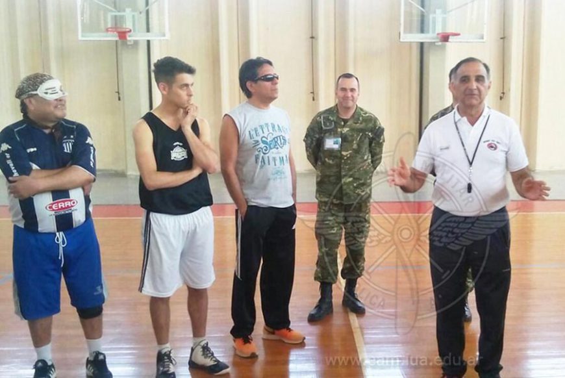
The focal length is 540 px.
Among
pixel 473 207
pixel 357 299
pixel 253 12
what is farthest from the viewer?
pixel 253 12

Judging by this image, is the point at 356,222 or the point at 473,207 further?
the point at 356,222

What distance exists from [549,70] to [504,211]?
28.6 feet

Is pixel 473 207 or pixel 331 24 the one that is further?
pixel 331 24

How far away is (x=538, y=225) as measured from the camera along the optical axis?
6332 mm

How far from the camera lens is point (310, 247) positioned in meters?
5.65

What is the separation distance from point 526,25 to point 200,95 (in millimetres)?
6243

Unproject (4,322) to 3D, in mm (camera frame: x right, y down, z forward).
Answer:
(-1943, 934, 3775)

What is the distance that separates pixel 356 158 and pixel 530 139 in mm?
7967

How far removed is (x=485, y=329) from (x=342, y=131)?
5.26 feet

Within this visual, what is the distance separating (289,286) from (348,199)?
0.77 metres

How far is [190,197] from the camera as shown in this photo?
2824 millimetres

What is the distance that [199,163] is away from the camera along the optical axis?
9.22ft

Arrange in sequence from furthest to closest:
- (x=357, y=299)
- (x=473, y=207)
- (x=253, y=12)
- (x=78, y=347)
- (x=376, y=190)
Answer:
(x=253, y=12)
(x=376, y=190)
(x=357, y=299)
(x=78, y=347)
(x=473, y=207)

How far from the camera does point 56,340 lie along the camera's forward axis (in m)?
3.51

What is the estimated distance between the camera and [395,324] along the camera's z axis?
3.70 metres

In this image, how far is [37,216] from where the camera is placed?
105 inches

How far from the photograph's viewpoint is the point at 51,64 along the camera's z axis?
10.0 meters

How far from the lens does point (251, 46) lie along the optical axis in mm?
9875

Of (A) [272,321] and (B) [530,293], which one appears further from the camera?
(B) [530,293]

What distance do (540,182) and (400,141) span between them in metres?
7.89

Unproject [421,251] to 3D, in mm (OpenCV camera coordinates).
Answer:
(1427, 638, 5551)

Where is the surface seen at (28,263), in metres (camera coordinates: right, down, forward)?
(-1.27, 0.37, 2.70)
